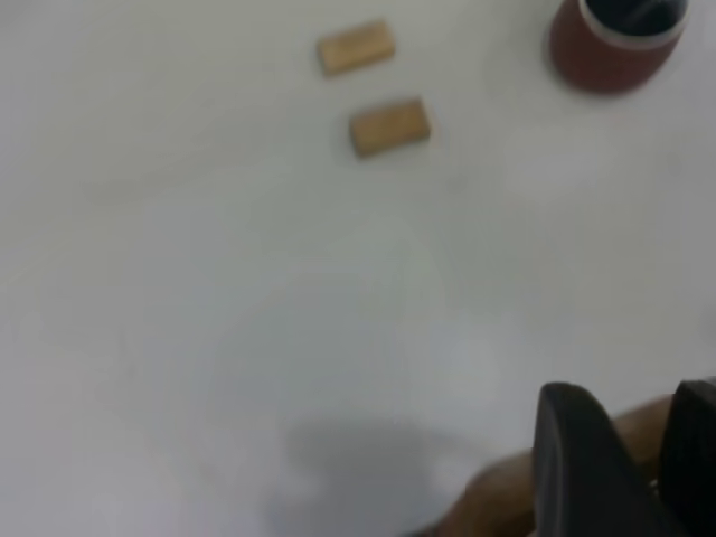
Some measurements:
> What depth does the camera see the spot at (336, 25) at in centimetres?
59.3 cm or so.
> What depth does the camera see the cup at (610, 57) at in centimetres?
50.2 cm or so.
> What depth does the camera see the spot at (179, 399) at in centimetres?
54.1 cm or so.
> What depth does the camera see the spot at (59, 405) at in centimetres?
54.5 cm or so.
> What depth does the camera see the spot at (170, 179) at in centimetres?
57.5 cm or so.
